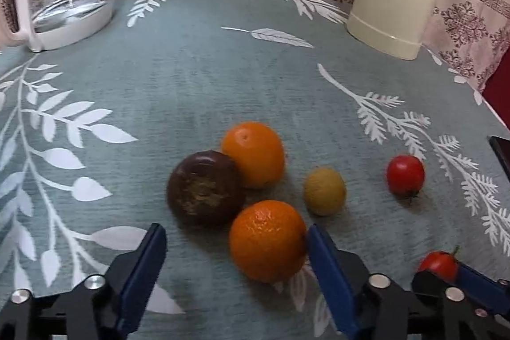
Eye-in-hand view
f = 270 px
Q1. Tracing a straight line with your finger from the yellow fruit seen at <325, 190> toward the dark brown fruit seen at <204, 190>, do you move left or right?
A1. left

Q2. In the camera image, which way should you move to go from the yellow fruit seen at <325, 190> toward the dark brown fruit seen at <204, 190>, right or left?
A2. left

